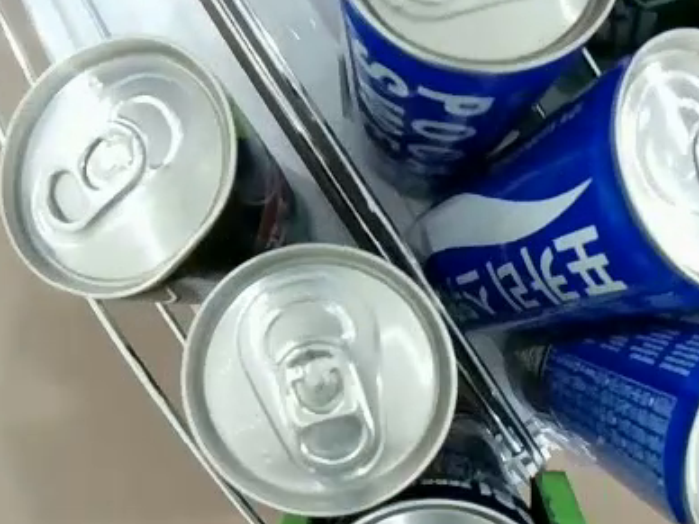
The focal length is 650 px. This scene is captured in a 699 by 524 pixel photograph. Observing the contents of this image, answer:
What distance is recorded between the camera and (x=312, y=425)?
12.0cm

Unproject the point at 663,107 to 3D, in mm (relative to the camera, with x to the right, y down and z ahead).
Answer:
(54, -28, 103)

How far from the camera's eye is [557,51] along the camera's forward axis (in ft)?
0.349

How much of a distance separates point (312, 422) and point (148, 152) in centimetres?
6.0

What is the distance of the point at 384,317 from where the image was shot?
121 mm

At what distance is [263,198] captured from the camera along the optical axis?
14.8 centimetres

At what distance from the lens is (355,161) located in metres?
0.240

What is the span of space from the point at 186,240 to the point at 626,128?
0.081 meters

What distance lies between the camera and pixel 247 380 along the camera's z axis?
0.122 meters

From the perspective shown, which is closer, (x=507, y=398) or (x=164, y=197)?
(x=164, y=197)

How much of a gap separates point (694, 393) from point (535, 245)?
0.045 m

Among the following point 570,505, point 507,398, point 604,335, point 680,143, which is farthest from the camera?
point 507,398

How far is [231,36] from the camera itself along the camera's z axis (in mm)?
243

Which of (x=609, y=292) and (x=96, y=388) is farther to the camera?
(x=96, y=388)

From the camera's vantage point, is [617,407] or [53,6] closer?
[617,407]

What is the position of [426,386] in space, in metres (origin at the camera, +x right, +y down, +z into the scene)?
(0.014, 0.023, 0.119)

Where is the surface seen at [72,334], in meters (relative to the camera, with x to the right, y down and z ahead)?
(-0.113, 0.027, 0.246)

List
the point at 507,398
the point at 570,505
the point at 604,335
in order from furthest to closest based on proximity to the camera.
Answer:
the point at 507,398 > the point at 604,335 > the point at 570,505

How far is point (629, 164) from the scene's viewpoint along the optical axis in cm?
10.1

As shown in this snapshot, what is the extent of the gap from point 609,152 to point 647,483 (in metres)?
0.068

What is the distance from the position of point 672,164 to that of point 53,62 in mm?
239

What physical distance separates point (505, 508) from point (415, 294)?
0.044m

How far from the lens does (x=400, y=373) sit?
12.0cm
